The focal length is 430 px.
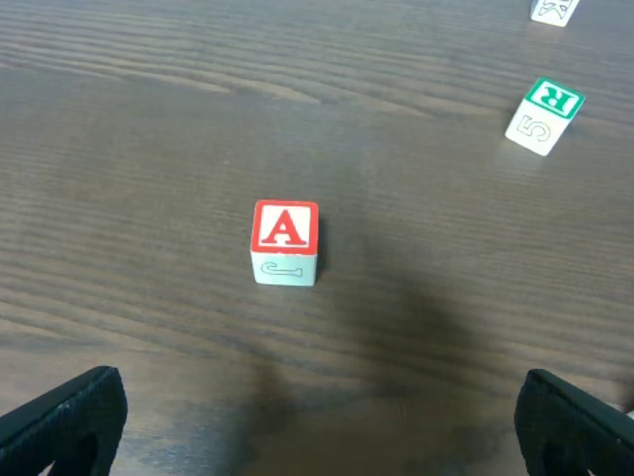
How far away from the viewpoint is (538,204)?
252mm

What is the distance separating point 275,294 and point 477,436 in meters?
0.11

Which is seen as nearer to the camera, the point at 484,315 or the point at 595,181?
the point at 484,315

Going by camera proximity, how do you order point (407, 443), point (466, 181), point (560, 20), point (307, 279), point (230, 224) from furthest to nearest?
point (560, 20)
point (466, 181)
point (230, 224)
point (307, 279)
point (407, 443)

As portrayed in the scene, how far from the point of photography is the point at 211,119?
0.917 ft

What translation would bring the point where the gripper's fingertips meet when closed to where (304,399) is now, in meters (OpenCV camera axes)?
(-0.005, 0.037, 0.092)

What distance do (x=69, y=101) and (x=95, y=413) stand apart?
0.27 metres

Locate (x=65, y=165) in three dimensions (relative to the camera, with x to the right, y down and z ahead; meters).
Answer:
(-0.149, -0.043, 0.253)

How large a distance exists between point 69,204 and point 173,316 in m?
0.10

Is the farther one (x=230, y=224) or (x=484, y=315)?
(x=230, y=224)

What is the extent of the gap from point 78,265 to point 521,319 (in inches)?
8.84

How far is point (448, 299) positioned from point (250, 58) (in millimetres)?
224

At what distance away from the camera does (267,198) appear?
0.25 metres

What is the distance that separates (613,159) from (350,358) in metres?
0.22

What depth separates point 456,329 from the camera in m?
0.21

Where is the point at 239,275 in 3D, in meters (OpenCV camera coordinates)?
(-0.039, 0.019, 0.219)

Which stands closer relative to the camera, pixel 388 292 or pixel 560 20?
pixel 388 292

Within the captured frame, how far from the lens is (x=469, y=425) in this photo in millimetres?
184

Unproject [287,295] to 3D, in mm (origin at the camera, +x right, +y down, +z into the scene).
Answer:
(-15, 29, 214)

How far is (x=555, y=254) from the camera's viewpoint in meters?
0.23

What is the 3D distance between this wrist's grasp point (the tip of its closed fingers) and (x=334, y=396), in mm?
100

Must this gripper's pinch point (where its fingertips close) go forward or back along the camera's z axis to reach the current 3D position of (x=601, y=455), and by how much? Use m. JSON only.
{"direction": "back", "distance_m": 0.027}

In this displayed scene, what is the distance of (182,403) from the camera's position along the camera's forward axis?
0.604ft

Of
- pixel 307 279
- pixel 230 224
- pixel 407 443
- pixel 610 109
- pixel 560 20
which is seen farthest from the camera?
pixel 560 20

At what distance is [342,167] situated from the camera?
26.1cm

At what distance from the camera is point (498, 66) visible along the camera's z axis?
0.32 meters

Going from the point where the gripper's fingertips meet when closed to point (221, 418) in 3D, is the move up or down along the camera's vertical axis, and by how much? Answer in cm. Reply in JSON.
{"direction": "down", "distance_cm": 4.3}
